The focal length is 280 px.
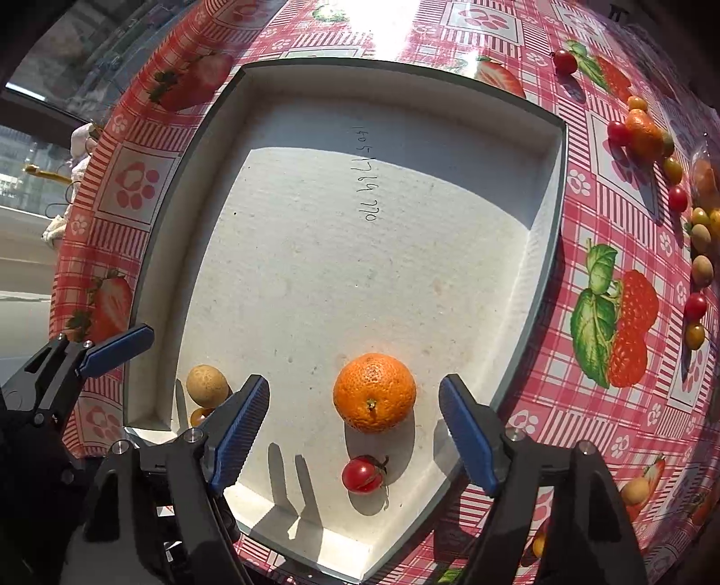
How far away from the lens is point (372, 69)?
11.1cm

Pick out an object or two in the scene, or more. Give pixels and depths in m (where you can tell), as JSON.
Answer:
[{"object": "red checked strawberry-print tablecloth", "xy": [603, 428]}, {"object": "small red cherry tomato", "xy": [362, 474], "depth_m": 0.122}, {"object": "shallow white cardboard tray", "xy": [547, 252], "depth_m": 0.093}, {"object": "dimpled orange mandarin", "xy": [375, 392], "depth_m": 0.108}]

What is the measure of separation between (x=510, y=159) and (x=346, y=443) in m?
0.18

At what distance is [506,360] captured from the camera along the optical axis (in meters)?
0.10

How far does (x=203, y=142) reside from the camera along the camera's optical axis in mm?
138

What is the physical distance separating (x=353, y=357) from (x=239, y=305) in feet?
0.24

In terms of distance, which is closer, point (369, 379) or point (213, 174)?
point (369, 379)

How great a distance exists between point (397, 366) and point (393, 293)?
38 mm

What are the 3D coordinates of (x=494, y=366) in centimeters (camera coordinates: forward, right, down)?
(11.3, 6.5, 2.7)

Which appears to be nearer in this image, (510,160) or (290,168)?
(510,160)

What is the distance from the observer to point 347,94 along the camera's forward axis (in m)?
0.14

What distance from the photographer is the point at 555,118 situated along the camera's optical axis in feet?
0.28

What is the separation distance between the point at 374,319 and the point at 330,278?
0.03 meters

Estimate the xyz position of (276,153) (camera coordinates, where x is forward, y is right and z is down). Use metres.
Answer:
(0.151, -0.048, -0.097)

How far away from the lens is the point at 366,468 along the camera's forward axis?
123 mm

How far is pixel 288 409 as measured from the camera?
0.486 feet

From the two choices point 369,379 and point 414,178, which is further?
point 414,178

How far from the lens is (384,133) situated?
0.445 feet
